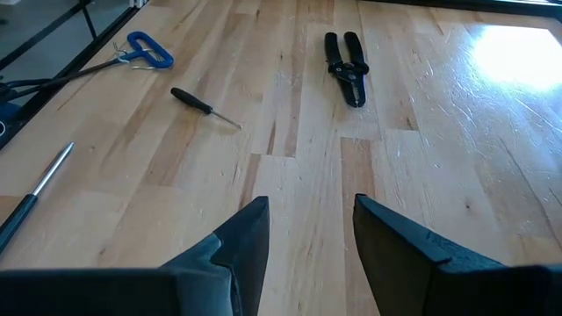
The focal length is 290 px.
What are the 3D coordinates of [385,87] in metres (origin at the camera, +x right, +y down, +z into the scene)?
(0.124, -0.090, 0.354)

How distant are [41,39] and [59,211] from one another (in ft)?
7.441

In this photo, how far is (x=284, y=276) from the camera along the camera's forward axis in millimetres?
203

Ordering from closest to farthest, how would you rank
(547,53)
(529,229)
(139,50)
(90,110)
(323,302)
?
(323,302), (529,229), (90,110), (139,50), (547,53)

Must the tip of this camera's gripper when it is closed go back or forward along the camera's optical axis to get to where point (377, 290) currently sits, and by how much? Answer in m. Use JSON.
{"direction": "back", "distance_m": 0.025}

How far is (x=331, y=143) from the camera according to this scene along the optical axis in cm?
28.8

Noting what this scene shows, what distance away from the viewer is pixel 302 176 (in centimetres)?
25.9

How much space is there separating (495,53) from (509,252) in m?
0.340

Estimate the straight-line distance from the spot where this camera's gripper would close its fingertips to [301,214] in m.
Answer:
0.129

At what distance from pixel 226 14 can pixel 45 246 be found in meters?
0.400

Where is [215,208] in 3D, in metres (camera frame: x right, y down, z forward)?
(-0.058, 0.041, 0.235)

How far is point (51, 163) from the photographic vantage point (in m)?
0.254

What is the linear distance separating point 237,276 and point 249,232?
14mm

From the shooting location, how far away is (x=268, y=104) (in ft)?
1.053

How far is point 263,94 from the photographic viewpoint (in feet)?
1.093

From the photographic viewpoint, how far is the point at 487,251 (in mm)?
222

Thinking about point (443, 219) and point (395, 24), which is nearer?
point (443, 219)

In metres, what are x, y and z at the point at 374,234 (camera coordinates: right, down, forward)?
(0.026, 0.022, 0.084)

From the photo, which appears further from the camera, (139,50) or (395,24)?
(395,24)

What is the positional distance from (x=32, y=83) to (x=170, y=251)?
261 mm

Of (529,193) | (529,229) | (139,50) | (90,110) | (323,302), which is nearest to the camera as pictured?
(323,302)

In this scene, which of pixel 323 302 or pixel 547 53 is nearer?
pixel 323 302

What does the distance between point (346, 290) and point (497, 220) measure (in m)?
0.149

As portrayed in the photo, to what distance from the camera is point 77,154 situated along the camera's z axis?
0.262 m

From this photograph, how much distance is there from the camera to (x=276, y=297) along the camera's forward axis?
0.193 metres

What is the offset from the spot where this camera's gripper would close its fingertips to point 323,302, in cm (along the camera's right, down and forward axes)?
(1.5, 7.9, 8.4)

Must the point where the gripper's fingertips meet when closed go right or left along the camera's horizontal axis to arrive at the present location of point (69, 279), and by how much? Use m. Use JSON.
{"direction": "left", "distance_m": 0.037}
